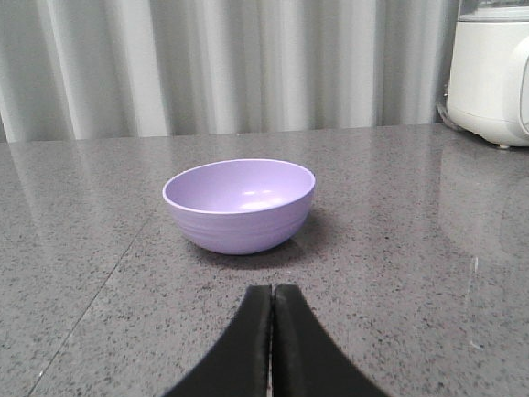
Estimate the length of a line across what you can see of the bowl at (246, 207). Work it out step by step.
Actual size ~ 11.3 cm
Edge pixels: (168, 207), (309, 207)
Apparent size = 309 - 168 = 141 px
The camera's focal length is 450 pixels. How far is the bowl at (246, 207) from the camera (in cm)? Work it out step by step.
Depth = focal length * actual size / apparent size = 450 * 11.3 / 141 = 36.1 cm
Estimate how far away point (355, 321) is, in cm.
30.2
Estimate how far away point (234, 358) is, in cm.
8.1
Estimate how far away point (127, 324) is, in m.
0.313
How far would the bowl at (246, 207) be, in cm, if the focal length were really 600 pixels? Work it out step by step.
Depth = focal length * actual size / apparent size = 600 * 11.3 / 141 = 48.1 cm
